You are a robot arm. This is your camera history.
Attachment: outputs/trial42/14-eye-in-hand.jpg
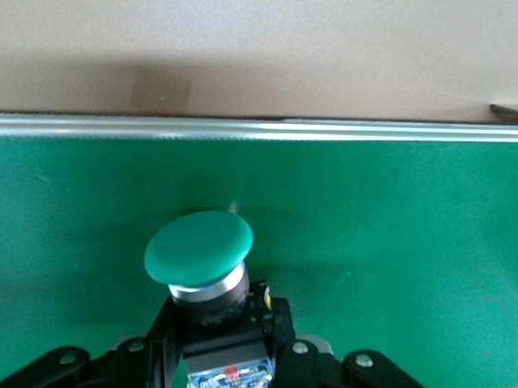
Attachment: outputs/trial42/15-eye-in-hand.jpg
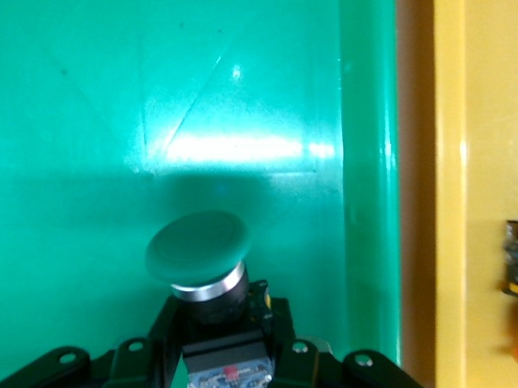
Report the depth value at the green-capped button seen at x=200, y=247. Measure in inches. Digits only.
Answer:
5.1
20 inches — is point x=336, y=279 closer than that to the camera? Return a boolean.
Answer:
True
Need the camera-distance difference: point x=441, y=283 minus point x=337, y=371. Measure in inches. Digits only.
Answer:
2.7
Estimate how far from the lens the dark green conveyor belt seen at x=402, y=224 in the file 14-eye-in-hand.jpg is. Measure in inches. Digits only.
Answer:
6.2
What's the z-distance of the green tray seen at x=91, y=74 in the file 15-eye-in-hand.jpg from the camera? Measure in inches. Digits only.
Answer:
7.4
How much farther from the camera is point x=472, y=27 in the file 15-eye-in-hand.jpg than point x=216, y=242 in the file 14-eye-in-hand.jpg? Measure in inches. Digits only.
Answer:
2.7
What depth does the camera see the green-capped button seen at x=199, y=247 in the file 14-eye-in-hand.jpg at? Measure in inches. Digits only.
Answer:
5.0
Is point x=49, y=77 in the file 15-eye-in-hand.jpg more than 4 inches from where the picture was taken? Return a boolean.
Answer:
True
